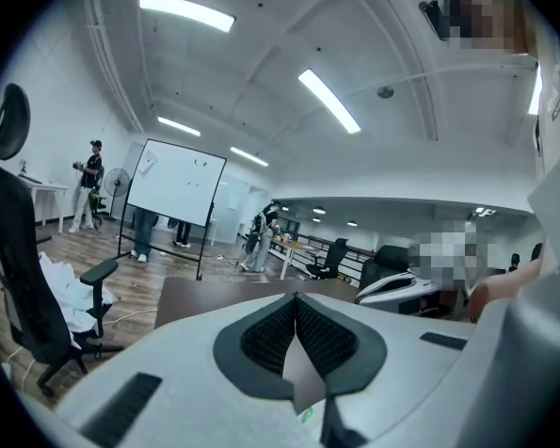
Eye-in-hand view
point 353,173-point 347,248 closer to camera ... Point 347,248
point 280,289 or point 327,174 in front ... Point 280,289
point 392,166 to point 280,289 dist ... 10 feet
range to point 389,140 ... 8 feet
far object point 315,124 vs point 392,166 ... Point 315,124
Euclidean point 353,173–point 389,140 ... 4 feet
